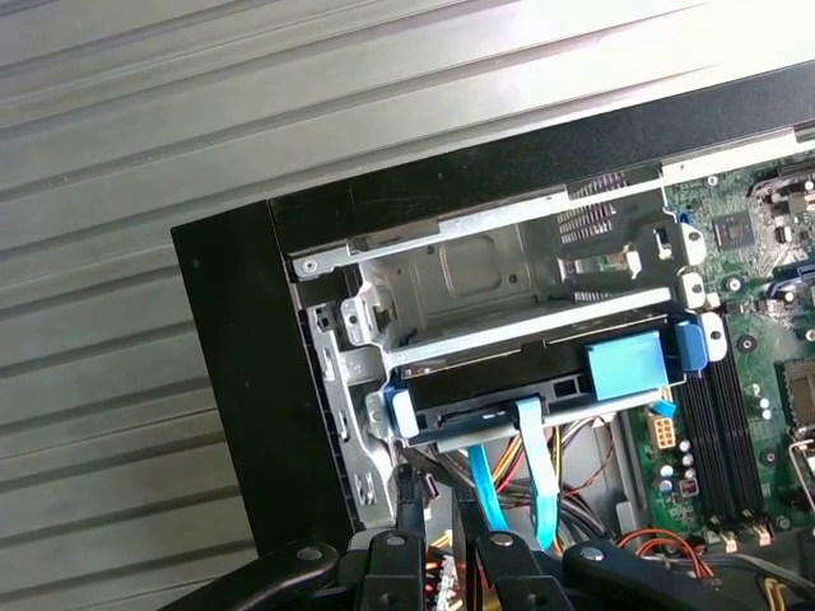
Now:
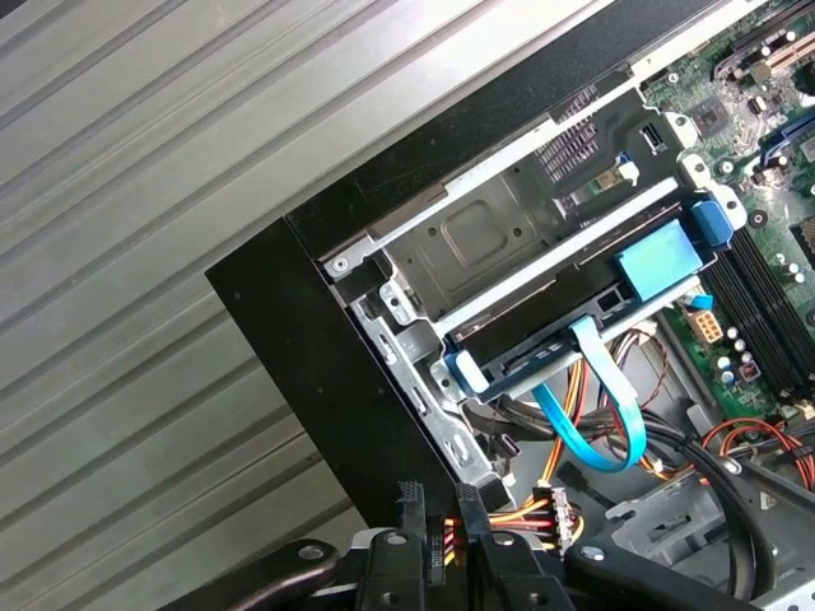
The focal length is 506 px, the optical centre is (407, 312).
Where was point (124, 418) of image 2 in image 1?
[71, 330]
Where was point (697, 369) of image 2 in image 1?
[640, 469]
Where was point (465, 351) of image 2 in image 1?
[406, 392]
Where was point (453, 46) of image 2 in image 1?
[512, 76]
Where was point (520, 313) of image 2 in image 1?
[474, 371]
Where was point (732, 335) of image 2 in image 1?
[684, 448]
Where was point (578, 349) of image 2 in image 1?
[518, 427]
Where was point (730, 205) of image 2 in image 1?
[714, 335]
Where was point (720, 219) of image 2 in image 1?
[698, 346]
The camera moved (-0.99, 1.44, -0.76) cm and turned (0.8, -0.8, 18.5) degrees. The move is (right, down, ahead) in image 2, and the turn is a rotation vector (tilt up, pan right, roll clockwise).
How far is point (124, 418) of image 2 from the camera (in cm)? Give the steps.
Match in image 1: (71, 330)
Lens distortion: small
Without the rotation = (71, 330) rotated by (-0.8, 0.8, -18.5) degrees = (104, 441)
Shift in y = 441 - 418 = 23 px
Pixels from centre = 441 - 312 = 129 px
Depth = (focal length * move down - pixels from centre * move ahead) / shift = (506 * 1.44 - 129 * (-0.76)) / 23 = (728.64 - (-98.04)) / 23 = 826.68 / 23 = 35.9 cm
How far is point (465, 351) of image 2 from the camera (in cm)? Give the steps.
Match in image 1: (406, 392)
Lens distortion: small
Without the rotation = (406, 392) rotated by (-0.8, 0.8, -18.5) degrees = (440, 394)
Shift in y = 394 - 351 = 43 px
Pixels from centre = 394 - 312 = 82 px
Depth = (focal length * move down - pixels from centre * move ahead) / shift = (506 * 1.44 - 82 * (-0.76)) / 43 = (728.64 - (-62.32)) / 43 = 790.96 / 43 = 18.4 cm
